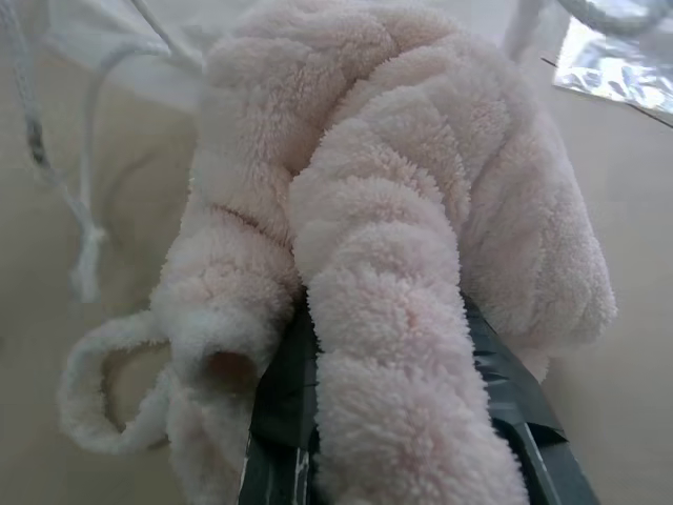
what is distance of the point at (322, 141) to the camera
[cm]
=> approximately 7.9 cm
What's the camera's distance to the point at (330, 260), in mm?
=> approximately 63 mm
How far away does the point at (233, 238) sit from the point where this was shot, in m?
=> approximately 0.078 m
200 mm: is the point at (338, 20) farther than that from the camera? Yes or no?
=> no
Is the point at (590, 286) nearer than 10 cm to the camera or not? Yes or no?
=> yes
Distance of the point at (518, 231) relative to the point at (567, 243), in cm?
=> approximately 0.9 cm
